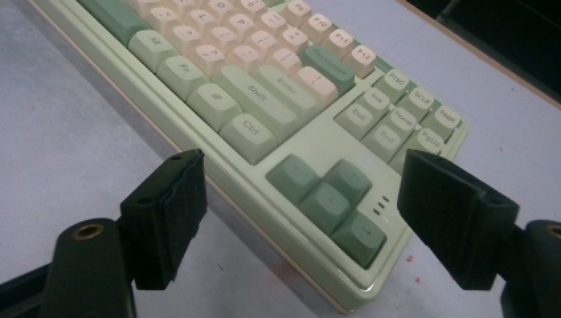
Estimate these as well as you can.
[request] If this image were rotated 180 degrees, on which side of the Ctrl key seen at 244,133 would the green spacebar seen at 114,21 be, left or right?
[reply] right
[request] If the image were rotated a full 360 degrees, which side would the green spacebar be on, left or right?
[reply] left
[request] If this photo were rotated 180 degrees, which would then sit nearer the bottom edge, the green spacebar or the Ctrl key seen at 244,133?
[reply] the green spacebar
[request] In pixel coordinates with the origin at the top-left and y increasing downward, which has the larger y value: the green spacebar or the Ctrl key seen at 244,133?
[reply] the Ctrl key
